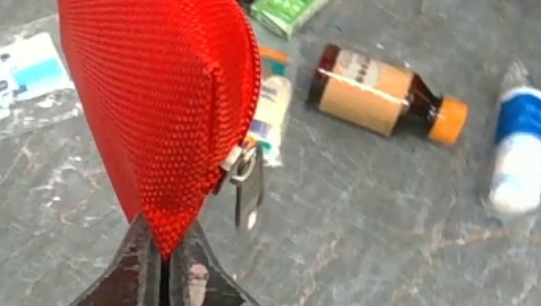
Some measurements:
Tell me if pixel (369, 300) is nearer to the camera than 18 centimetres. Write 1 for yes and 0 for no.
0
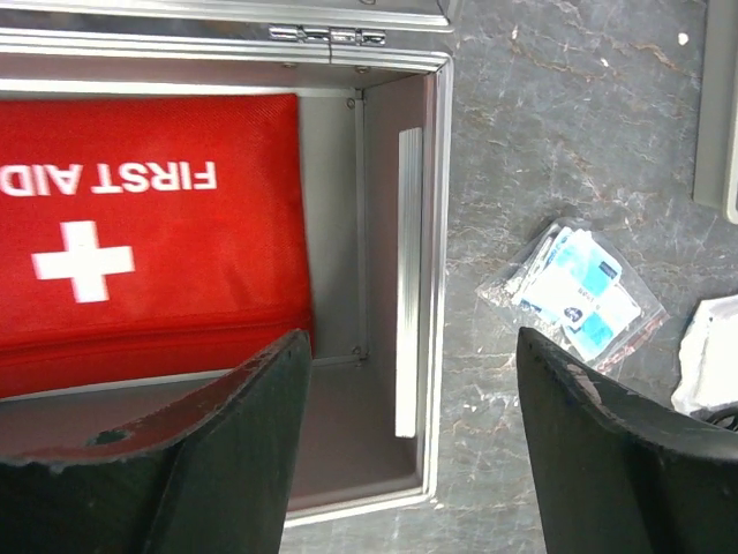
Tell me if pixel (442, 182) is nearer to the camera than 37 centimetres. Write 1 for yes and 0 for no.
1
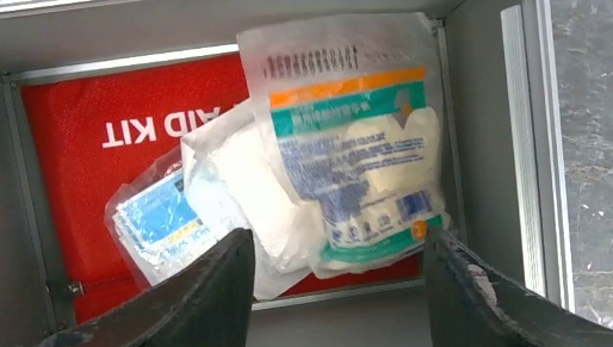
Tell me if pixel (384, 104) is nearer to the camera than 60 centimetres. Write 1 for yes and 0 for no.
1
